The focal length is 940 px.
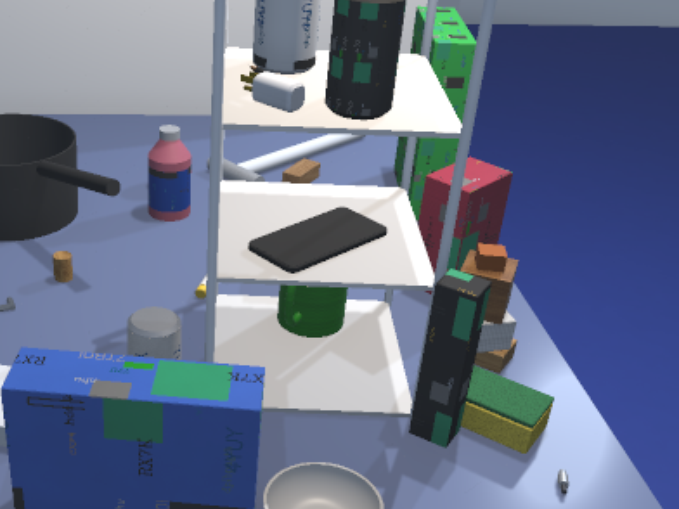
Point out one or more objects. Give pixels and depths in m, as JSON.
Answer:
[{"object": "jar", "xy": [366, 40], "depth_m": 0.838}, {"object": "sponge", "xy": [504, 411], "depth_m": 0.982}, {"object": "bowl", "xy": [323, 506], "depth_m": 0.878}]

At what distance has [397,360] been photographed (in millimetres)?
1104

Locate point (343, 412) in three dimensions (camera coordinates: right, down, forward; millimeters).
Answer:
(5, 171, 1011)

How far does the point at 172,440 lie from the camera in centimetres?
75.9

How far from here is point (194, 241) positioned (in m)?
1.328

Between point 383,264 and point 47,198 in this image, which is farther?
point 47,198

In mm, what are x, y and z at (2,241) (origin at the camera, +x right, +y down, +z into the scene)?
(-471, -20, 1275)

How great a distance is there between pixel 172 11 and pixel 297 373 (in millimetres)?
868

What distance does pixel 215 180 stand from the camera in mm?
863

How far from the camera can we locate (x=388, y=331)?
115.8cm

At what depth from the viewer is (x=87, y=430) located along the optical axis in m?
0.753

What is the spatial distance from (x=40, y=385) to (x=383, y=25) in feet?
1.388

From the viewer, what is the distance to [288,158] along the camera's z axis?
1.584 meters

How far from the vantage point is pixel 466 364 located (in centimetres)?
94.1

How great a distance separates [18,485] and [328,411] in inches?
13.84

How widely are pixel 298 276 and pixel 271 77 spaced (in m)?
0.195
